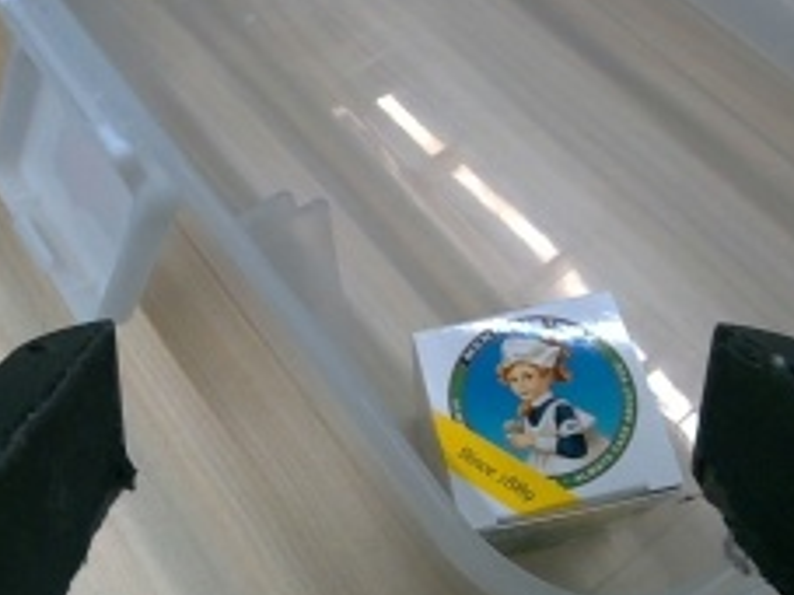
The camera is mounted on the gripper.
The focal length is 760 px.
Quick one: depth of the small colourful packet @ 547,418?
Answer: Maybe 155 mm.
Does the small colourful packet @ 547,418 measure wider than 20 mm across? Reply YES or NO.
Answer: YES
